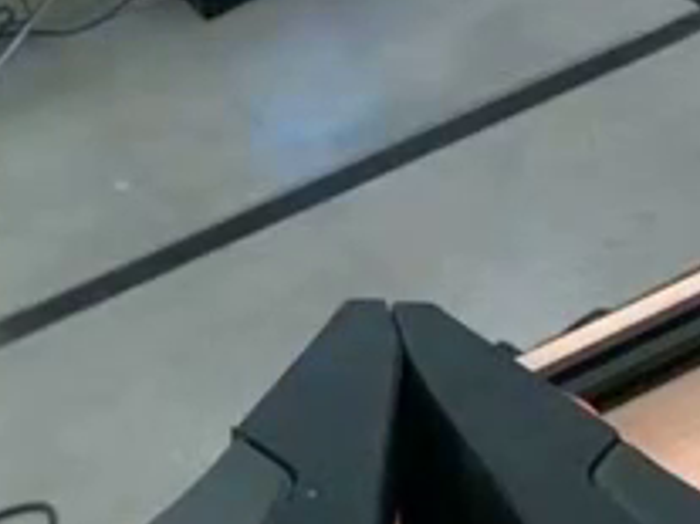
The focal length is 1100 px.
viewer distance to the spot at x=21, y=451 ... 1.69 m
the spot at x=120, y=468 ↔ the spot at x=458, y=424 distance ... 1.61 m
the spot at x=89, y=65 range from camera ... 2.61 m
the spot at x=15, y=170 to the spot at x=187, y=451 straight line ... 0.95 m
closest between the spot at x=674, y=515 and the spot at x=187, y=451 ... the spot at x=674, y=515
